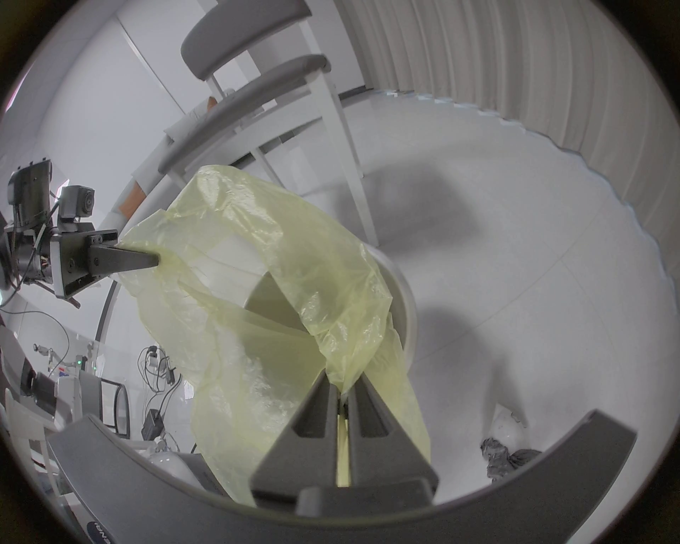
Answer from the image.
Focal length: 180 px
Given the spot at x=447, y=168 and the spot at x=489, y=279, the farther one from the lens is the spot at x=447, y=168.
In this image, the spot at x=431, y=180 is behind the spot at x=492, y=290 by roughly 228 mm.
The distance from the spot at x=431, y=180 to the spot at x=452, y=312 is 474 mm.
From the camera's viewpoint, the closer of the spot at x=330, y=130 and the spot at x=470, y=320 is the spot at x=330, y=130.
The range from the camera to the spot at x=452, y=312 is 357 mm.
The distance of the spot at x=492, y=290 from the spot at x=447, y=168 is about 497 mm.
